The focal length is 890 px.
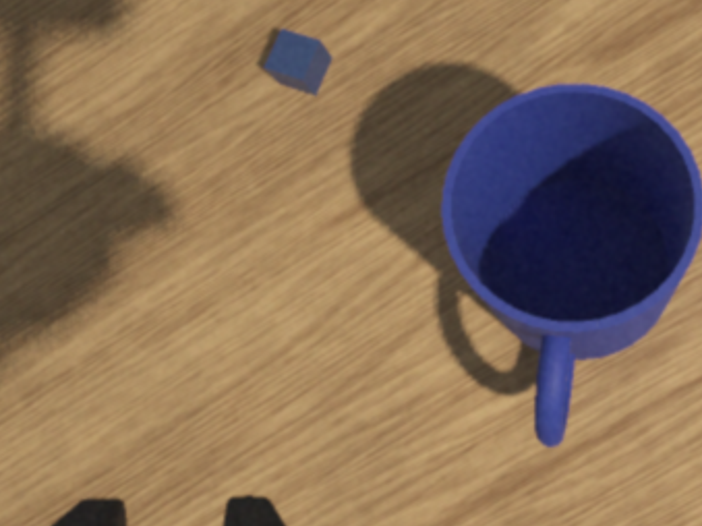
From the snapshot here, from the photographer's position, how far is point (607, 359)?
384 mm

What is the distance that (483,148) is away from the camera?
12.30 inches

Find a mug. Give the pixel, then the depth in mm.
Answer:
(572,226), 394 mm

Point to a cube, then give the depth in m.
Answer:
[299,61], 0.424 m

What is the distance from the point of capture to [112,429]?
0.44m

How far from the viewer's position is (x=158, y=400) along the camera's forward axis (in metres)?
0.43

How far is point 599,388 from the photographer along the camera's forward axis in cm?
38.3
